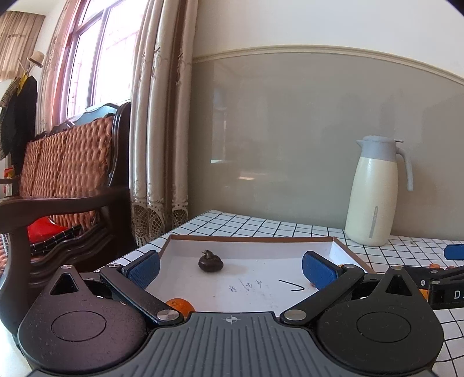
toward the dark fruit near (210, 262), the camera-relative depth direction for the large orange mandarin near (181, 305): farther
Considering only the image's vertical axis, the way the tall cream thermos jug near (374, 190) lies from the dark fruit near (210, 262) is up.
toward the tall cream thermos jug near (374, 190), the camera-relative depth direction for the large orange mandarin near (181, 305): farther
